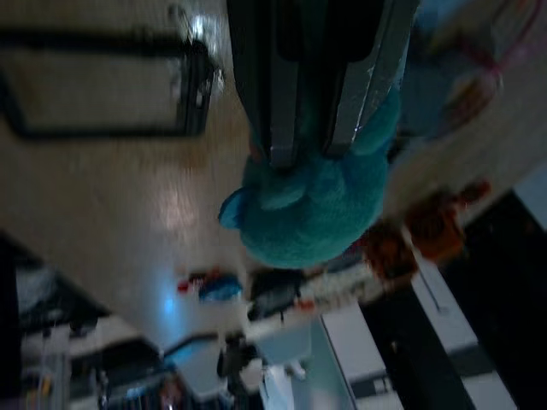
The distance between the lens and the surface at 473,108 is 0.272 m.
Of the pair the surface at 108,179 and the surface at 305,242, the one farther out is the surface at 108,179.
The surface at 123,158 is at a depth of 0.235 m.
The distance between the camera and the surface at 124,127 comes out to 0.210 m.
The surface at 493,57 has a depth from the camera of 0.244 m.
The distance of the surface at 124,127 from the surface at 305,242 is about 0.156 m.
